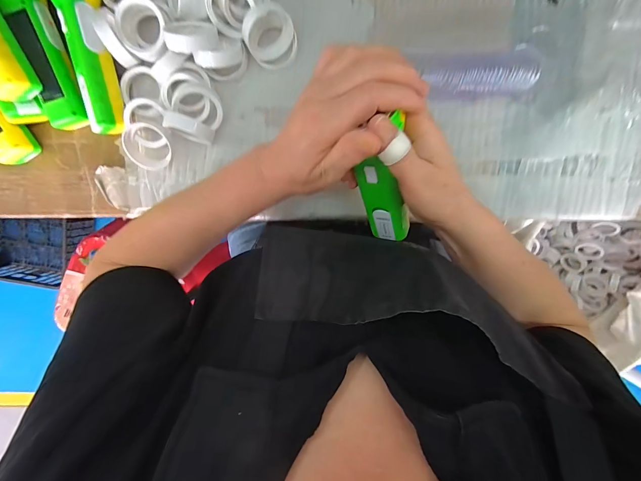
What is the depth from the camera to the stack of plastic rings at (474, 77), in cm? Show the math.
Opposite edges: (422, 78), (541, 70)
Real size across the view ≈ 12.6 cm
Size in the image = √((541 − 422)² + (78 − 70)²) = 119 px
Focal length ≈ 290 px
Depth = focal length × real size ÷ size in the image = 290 × 12.6 ÷ 119 = 30.7 cm
